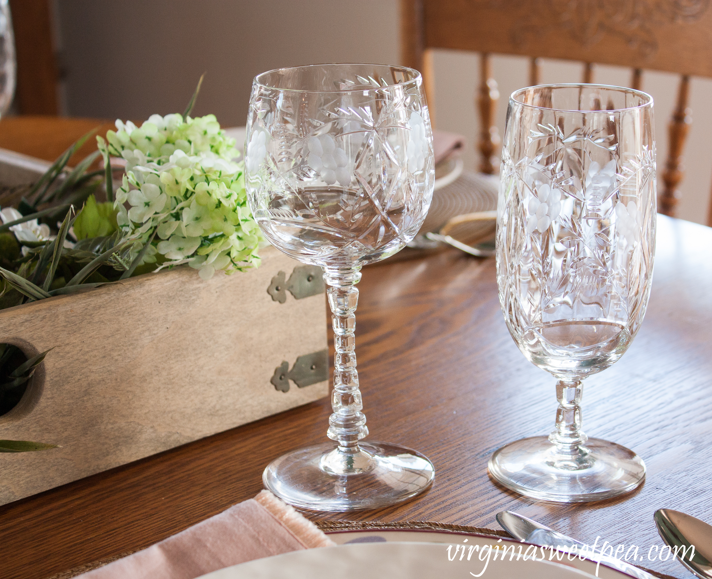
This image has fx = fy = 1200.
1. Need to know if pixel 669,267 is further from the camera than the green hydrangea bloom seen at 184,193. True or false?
True
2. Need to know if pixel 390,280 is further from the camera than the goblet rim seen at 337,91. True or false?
True
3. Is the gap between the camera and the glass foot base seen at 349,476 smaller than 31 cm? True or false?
False
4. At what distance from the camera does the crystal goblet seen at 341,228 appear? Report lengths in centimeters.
50.2 cm
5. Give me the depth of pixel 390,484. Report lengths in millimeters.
522 mm
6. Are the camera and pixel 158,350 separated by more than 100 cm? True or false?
False
